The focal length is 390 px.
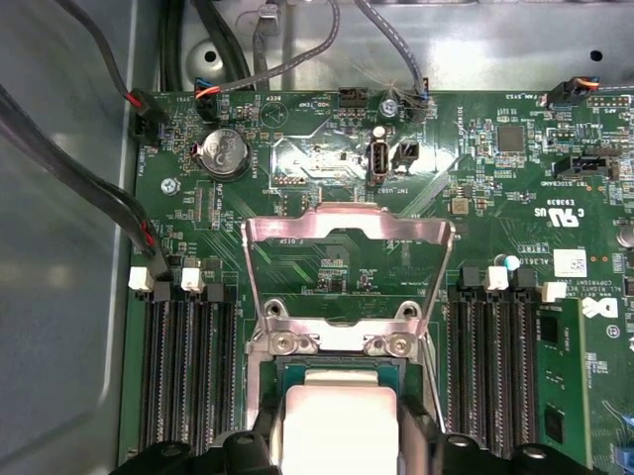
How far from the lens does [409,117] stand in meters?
0.168

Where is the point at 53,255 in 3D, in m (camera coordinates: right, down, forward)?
(-0.085, 0.004, 0.126)

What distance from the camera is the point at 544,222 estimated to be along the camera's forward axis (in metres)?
0.163

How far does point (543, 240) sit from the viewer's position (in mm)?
162

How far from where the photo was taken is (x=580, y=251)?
0.161m

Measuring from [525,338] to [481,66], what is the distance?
0.416 ft

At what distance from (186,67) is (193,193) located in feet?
0.233

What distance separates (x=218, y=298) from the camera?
0.146 meters

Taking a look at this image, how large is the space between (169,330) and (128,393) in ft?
0.102

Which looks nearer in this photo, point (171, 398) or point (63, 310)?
point (63, 310)

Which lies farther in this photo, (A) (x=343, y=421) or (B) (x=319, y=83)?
(B) (x=319, y=83)

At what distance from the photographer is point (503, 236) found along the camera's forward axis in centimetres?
16.3

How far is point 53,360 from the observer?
126 mm

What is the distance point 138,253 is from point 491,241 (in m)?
0.150

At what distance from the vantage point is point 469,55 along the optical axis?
0.615 ft

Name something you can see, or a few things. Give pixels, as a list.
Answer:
- cpu cover (347,227)

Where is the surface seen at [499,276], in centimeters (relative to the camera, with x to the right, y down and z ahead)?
(6.7, 1.3, 14.3)

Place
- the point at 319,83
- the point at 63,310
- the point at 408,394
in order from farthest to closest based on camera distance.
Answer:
the point at 319,83 → the point at 408,394 → the point at 63,310
